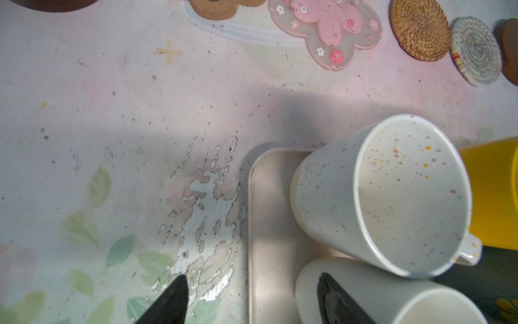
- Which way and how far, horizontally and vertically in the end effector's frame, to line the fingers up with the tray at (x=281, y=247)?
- right: 2.7 centimeters, down: 5.6 centimeters
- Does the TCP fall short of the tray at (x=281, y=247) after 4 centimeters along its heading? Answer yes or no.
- yes
